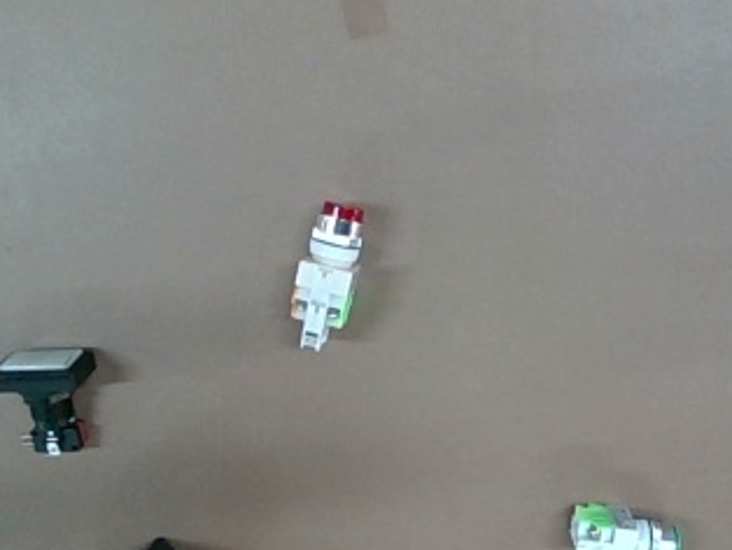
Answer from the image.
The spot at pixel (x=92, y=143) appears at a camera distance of 0.55 m.
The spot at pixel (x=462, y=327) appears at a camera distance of 0.54 m.
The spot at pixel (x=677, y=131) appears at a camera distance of 0.51 m.
